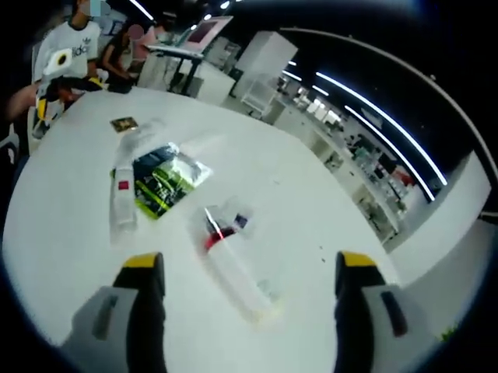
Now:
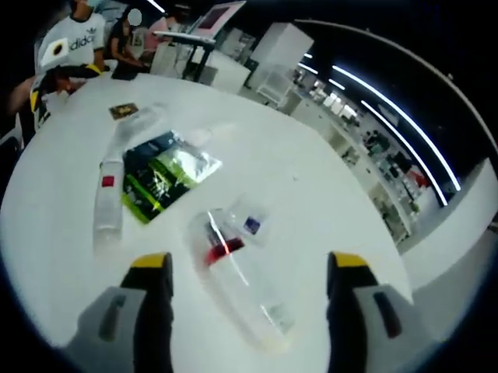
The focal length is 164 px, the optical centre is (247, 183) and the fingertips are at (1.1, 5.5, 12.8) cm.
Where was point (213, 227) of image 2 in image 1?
[210, 220]
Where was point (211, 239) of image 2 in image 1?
[209, 230]
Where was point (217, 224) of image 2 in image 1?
[213, 218]
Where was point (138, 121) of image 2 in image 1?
[139, 135]
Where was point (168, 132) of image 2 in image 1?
[166, 144]
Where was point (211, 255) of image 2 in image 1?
[210, 240]
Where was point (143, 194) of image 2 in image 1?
[151, 196]
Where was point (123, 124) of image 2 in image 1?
[126, 137]
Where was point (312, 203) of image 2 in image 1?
[294, 205]
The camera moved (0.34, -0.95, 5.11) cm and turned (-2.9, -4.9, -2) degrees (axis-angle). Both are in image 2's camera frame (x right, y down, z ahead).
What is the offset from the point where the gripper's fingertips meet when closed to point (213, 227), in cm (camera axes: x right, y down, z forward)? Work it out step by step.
In image 1: (210, 220)
Lens distortion: small
Without the rotation = (210, 220) rotated by (2.9, 4.9, 2) degrees = (224, 210)
Shift in y = 210 - 227 = -17 px
Pixels from centre = 210 - 183 = 27 px
Depth = (focal length · move down - pixels from centre · move ahead) / shift = (164 · (-0.95) - 27 · 5.11) / (-17) = (-155.8 - 137.97) / (-17) = -293.77 / (-17) = 17.3 cm
Right of the camera ≈ -3.8 cm
Down from the camera ≈ 4.8 cm
From the fingertips = (right, down, depth) - fingertips = (-3.8, 4.8, 17.3) - (1.1, 5.5, 12.8) = (-4.9, -0.7, 4.5) cm
Between the fingers? no
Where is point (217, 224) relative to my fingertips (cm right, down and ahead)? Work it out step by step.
In image 1: (213, 218)
Lens distortion: small
Without the rotation = (213, 218) rotated by (2.9, 4.9, 2) degrees = (227, 208)
Shift in y = 208 - 224 = -16 px
Pixels from centre = 208 - 183 = 25 px
Depth = (focal length · move down - pixels from centre · move ahead) / shift = (164 · (-0.95) - 25 · 5.11) / (-16) = (-155.8 - 127.75) / (-16) = -283.55 / (-16) = 17.7 cm
Right of the camera ≈ -3.5 cm
Down from the camera ≈ 4.6 cm
From the fingertips = (right, down, depth) - fingertips = (-3.5, 4.6, 17.7) - (1.1, 5.5, 12.8) = (-4.6, -0.9, 4.9) cm
Between the fingers? no
